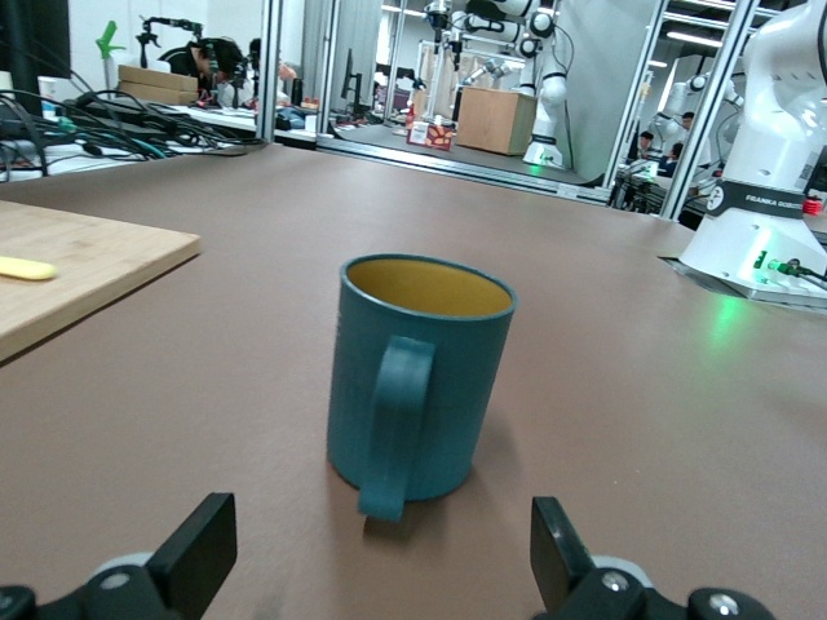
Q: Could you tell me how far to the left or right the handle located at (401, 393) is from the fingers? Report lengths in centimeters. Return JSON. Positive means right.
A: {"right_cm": 0.4}
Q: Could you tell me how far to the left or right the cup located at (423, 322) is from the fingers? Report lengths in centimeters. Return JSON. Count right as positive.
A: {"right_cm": 1.2}
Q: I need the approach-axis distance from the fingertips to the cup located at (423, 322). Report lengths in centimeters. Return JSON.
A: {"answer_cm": 3.4}
